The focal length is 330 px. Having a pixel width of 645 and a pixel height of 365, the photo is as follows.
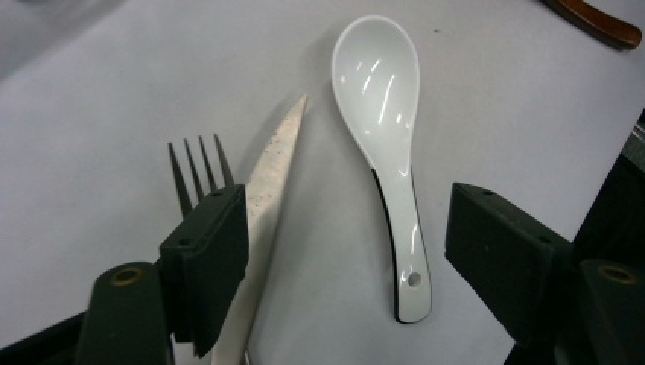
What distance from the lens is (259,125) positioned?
14.9 centimetres

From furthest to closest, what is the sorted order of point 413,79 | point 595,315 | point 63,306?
point 413,79
point 63,306
point 595,315

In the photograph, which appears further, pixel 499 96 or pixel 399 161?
pixel 499 96

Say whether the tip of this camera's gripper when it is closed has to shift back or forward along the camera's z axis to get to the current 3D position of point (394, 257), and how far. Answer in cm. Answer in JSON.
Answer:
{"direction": "forward", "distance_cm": 2.8}

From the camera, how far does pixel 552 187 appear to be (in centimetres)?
17.4

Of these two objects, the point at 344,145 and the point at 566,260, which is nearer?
the point at 566,260

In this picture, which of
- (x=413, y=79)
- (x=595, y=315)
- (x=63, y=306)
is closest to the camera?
(x=595, y=315)

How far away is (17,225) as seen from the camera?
123 millimetres

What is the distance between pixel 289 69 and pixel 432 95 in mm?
75

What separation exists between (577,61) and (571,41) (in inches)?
0.52

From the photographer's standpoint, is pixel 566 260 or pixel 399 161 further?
pixel 399 161

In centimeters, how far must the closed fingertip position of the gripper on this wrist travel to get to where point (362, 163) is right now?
4.7

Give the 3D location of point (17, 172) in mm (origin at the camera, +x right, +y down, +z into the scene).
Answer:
(-118, -4, 127)

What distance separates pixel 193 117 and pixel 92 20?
6.2cm

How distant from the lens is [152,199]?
0.134 metres

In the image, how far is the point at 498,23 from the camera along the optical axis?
0.619ft

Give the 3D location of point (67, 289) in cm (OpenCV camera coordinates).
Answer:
(-9.5, 4.0, 12.2)

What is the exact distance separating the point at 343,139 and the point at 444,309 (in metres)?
0.091

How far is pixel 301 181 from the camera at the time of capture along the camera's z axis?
0.148 m

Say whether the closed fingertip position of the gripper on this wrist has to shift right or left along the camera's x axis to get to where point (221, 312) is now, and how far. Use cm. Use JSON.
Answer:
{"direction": "left", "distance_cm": 3.3}

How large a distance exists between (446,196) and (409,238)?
0.034 m

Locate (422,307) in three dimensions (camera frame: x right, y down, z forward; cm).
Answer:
(4.4, 5.5, 14.3)

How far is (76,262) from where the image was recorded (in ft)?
0.409

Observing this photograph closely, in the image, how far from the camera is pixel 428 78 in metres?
0.172

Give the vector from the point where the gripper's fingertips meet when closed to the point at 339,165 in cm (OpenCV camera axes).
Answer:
(-0.2, -1.5, 4.1)

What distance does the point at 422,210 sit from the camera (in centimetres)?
15.7

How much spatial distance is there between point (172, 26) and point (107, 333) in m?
0.143
